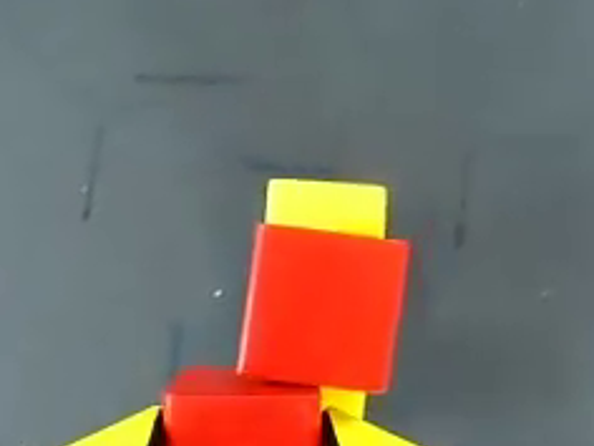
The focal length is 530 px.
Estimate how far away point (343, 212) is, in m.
0.13
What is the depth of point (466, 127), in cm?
22.0
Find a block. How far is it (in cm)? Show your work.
Position in the image: (323, 288)
Endpoints: (246, 298), (399, 319)
Apparent span = √((399 - 246)² + (319 - 298)²) = 154 px
True span ≈ 3.0 cm
Depth = focal length × true span / apparent span = 530 × 3.0 / 154 = 10.3 cm
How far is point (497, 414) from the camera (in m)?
0.20
